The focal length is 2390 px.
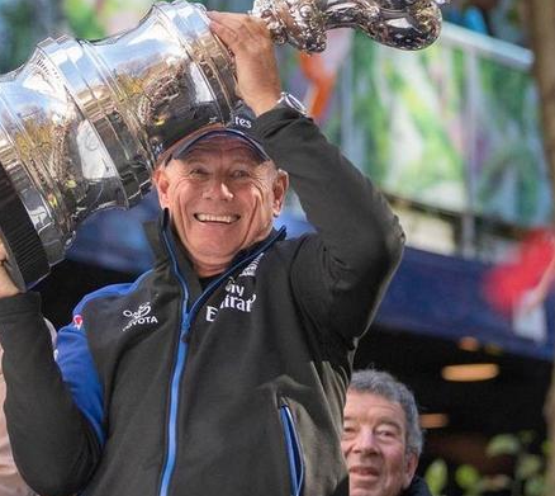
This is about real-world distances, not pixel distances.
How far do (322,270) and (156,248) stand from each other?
0.50 meters

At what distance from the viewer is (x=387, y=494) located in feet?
22.9

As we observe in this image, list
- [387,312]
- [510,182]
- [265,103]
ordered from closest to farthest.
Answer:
[265,103]
[387,312]
[510,182]

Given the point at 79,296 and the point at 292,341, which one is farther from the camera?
the point at 79,296

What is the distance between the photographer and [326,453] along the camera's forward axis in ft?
17.6

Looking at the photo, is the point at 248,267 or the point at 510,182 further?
the point at 510,182

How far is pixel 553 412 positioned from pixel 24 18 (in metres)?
4.22

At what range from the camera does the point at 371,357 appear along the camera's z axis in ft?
62.2

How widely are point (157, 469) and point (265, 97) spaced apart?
855 mm

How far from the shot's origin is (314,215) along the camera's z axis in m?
5.25

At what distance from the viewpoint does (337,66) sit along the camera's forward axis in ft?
57.5

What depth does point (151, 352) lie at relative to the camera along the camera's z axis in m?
5.47

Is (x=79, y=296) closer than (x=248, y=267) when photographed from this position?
No

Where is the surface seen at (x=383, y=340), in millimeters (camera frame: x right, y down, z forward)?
(808, 706, 18280)

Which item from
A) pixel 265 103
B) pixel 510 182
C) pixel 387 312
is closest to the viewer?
pixel 265 103

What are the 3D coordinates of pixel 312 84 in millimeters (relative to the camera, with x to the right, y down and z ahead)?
(254, -1192, 17398)

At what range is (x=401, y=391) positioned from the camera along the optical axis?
23.6ft

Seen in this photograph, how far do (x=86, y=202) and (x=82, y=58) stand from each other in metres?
0.32

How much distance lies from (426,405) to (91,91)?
1679 cm

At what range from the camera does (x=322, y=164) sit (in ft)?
17.0

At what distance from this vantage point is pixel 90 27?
1593 centimetres

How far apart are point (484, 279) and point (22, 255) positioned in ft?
42.1

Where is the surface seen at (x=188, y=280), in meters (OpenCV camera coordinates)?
(-0.21, 0.08, 5.52)
